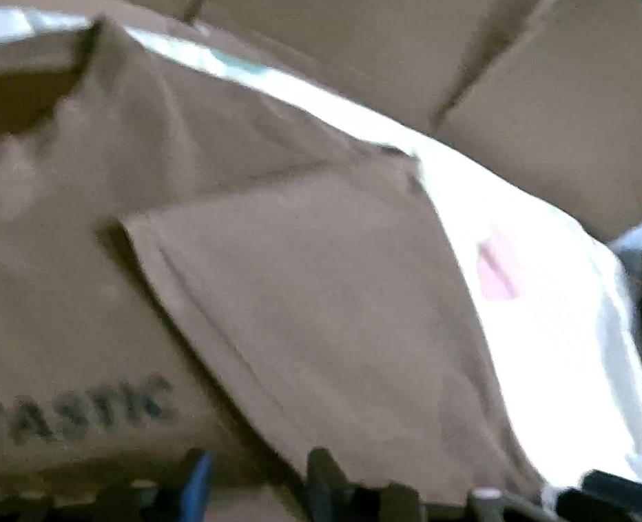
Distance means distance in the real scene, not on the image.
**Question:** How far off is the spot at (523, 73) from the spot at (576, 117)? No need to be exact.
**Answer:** Close to 2 inches.

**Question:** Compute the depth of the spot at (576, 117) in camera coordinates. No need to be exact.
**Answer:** I'd estimate 14 inches.

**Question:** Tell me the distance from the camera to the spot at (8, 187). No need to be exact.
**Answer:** I'd estimate 7 inches.

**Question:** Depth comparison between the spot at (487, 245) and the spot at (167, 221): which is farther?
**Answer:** The spot at (487, 245) is further away.

